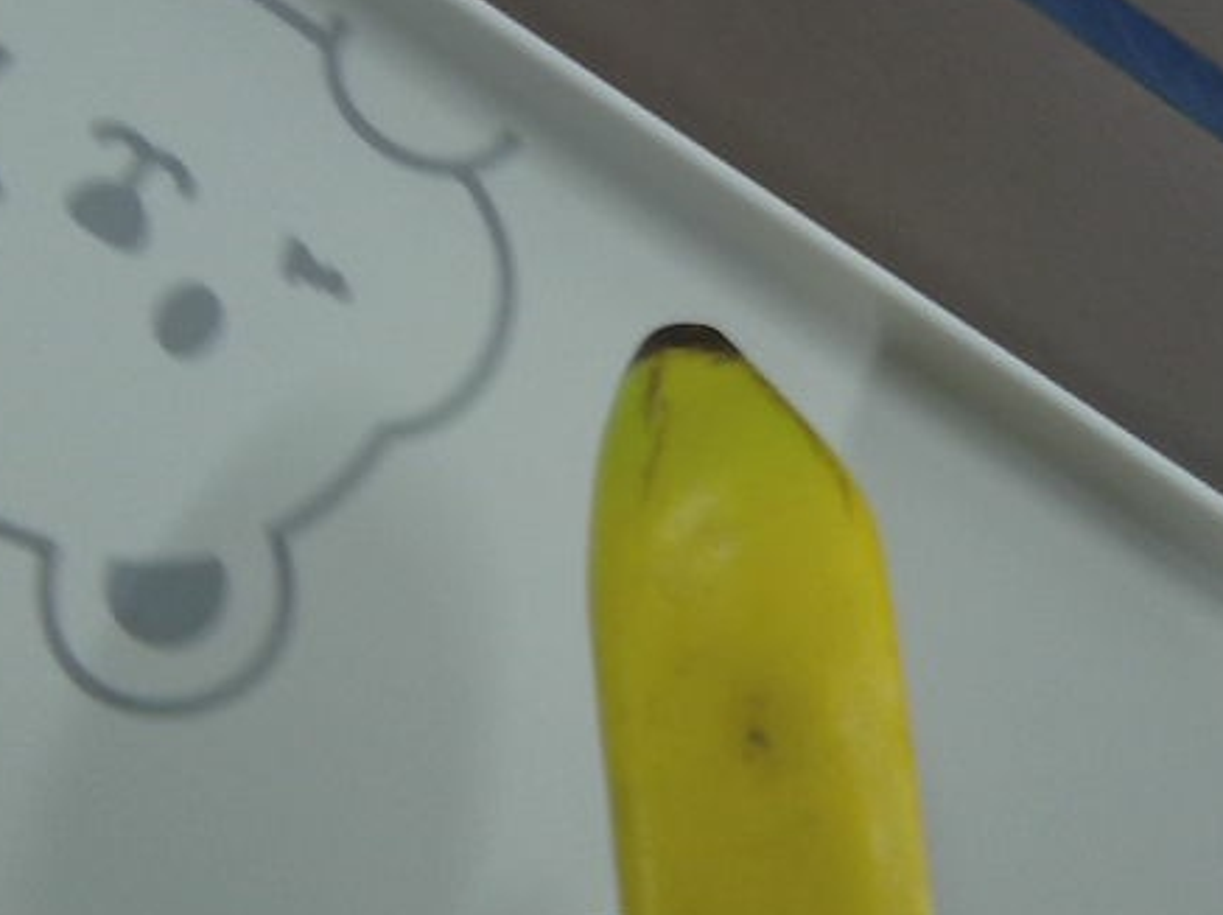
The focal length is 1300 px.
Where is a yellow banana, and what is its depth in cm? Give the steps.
Location: (771, 846)
Edge pixels: (596, 668), (897, 639)
Size in pixels = sqrt((897 - 596)**2 + (668 - 639)**2) = 302 px
Real size ~ 2.9 cm
Depth = focal length * real size / size in pixels = 1300 * 2.9 / 302 = 12.5 cm
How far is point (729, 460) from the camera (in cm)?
12.3
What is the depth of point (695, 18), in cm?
19.8
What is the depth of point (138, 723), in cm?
18.3
